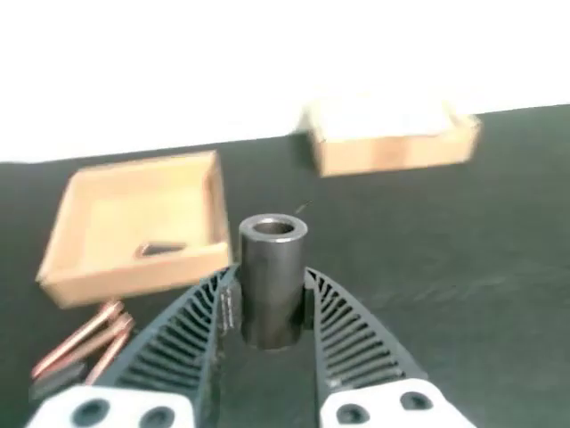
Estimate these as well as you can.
Query: How big is the upright dark sleeve located at column 272, row 294 along its longest side?
Result: 4.2 centimetres.
Query: For a two-finger grasp, how wide is the upright dark sleeve located at column 272, row 294?
Result: 2.0 centimetres.
Query: How far back from the lens is the upright dark sleeve located at column 272, row 294?
Result: 11.8 centimetres.
